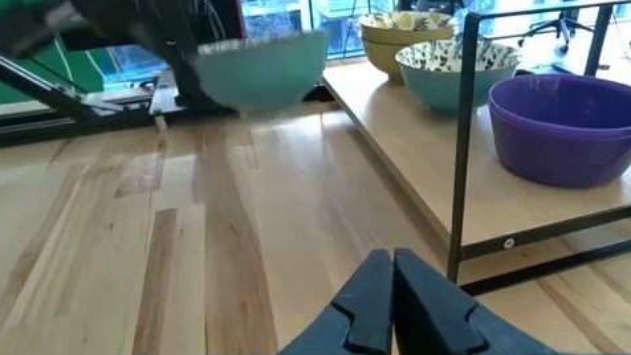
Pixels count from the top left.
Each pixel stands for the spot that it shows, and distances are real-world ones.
point (487, 174) to point (4, 142) straight line:
57cm
farther object (point (158, 39) | point (4, 142)):
point (4, 142)
3D distance between point (158, 39) and point (358, 330):
31cm
point (521, 269) camera range:
29cm
point (179, 270) to point (328, 160) dist:
19cm
nearer item, point (358, 330) vs point (487, 174):
point (358, 330)
camera depth of point (179, 270):
34cm
point (328, 160) z-depth:
46cm
